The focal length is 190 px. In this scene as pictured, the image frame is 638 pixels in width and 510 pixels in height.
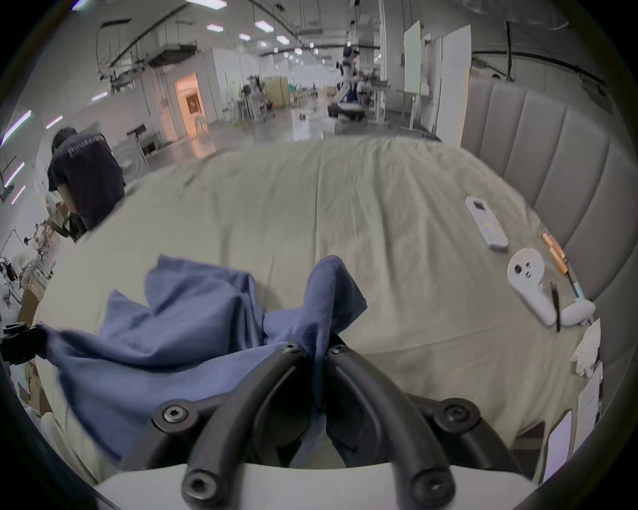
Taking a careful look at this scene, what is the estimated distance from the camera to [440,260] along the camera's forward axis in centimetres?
25.0

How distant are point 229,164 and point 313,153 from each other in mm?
294

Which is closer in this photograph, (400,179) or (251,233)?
(251,233)

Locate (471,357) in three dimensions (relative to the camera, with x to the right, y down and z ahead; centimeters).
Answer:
(17.6, 11.9, 15.7)

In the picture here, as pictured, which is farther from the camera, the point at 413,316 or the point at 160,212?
the point at 160,212

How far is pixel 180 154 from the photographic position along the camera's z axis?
334.8 cm

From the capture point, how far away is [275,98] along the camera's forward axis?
4.92m

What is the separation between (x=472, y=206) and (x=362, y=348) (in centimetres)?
37.2

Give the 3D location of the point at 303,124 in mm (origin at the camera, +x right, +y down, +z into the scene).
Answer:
(-301, -2538, 3219)

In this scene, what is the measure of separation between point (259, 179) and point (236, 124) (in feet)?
18.12

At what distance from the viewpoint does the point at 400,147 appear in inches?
22.73

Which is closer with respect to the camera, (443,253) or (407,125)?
(443,253)

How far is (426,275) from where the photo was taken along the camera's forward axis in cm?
23.6

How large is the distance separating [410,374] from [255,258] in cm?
25.0

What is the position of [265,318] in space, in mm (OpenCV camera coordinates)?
(-60, 71, 205)

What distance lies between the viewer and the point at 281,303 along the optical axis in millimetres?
228

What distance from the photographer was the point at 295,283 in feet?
0.80

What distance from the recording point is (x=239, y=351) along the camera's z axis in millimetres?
175

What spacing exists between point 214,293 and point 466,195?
539mm

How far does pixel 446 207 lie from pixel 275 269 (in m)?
0.35

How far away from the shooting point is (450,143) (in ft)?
6.14

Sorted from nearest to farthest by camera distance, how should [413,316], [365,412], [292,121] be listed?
1. [365,412]
2. [413,316]
3. [292,121]

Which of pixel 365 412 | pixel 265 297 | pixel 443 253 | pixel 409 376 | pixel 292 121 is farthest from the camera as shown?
pixel 292 121
